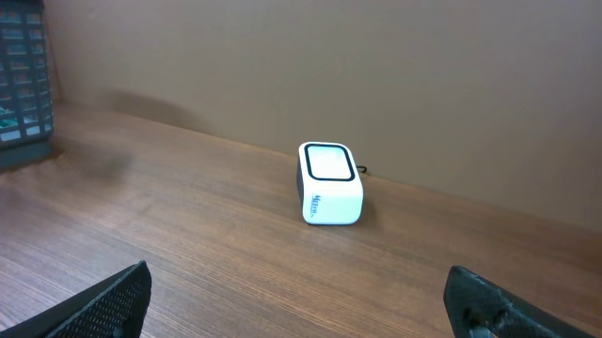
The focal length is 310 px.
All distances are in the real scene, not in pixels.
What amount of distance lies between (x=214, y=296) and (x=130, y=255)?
0.12 metres

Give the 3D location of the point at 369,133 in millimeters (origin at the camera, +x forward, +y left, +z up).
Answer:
(609, -142, 69)

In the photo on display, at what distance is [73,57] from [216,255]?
824mm

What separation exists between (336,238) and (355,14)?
1.285 feet

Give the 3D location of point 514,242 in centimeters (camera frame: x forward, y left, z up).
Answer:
(46.4, -33.2, -11.4)

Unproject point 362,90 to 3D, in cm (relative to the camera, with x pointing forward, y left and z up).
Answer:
(58.2, -12.4, 14.9)

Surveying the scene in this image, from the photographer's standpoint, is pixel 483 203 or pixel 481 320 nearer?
pixel 481 320

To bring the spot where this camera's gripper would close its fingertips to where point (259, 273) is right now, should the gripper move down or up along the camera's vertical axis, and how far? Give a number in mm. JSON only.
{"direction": "down", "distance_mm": 88}

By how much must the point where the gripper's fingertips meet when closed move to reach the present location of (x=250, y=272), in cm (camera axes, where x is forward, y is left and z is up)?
(26.0, 5.5, -8.7)

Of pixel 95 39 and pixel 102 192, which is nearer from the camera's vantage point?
pixel 102 192

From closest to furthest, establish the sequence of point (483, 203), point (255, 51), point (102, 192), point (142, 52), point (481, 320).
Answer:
point (481, 320) < point (102, 192) < point (483, 203) < point (255, 51) < point (142, 52)

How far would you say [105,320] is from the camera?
0.243 feet

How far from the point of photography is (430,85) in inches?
21.06

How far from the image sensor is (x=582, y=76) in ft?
1.48

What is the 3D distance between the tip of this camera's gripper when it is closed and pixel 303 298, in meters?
0.26

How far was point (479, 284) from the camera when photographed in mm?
79

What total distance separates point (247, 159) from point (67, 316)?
588 millimetres

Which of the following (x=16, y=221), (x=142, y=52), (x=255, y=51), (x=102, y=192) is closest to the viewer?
(x=16, y=221)

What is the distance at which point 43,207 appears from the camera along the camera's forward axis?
0.42m

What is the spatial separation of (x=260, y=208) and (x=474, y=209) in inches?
14.99

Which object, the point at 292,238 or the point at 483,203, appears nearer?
the point at 292,238

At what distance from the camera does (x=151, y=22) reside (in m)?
0.71

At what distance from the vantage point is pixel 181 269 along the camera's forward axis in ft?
1.14

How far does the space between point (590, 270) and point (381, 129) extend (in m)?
0.37

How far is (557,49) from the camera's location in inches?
17.77

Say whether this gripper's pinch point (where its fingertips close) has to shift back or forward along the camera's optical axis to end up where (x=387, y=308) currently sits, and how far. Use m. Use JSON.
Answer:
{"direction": "forward", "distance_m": 0.232}

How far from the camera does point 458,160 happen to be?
56.3cm
